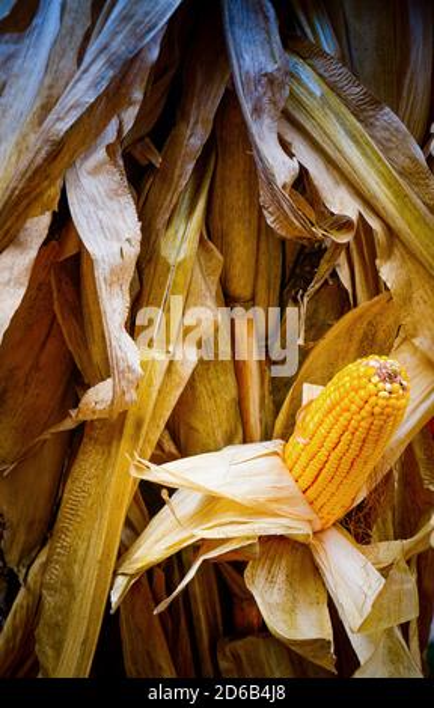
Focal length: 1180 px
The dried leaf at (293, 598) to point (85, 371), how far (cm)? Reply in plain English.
The 3D distance between the dried leaf at (293, 598) and point (85, 371) comes to 29.7 cm.

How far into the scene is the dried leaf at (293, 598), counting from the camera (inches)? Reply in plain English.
In this image, the depth of the dried leaf at (293, 598) is roughly 42.6 in.

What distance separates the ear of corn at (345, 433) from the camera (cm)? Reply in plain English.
From the lens, the ear of corn at (345, 433) is about 103.6 cm away.

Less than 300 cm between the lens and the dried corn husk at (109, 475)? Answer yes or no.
yes

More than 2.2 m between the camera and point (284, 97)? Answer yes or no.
no

